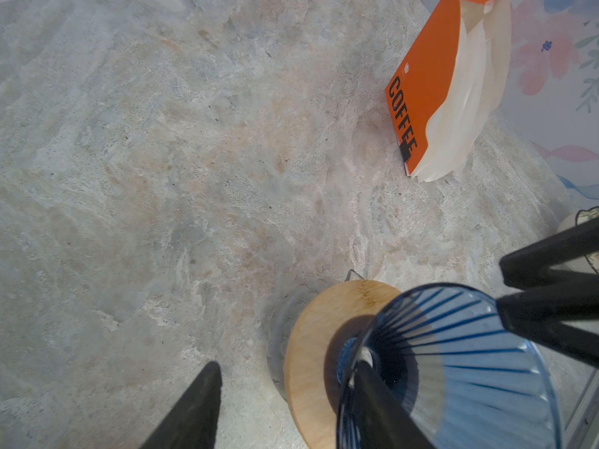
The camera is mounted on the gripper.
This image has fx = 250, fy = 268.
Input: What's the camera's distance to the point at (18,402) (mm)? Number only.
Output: 177
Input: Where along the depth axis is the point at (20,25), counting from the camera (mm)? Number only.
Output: 249
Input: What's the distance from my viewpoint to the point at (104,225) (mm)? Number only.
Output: 224
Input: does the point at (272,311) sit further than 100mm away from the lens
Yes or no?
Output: yes
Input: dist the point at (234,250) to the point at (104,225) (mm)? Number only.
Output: 119
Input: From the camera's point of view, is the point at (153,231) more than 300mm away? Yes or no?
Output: no
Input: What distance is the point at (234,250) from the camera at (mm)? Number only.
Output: 250
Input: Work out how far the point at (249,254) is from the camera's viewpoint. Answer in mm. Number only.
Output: 253
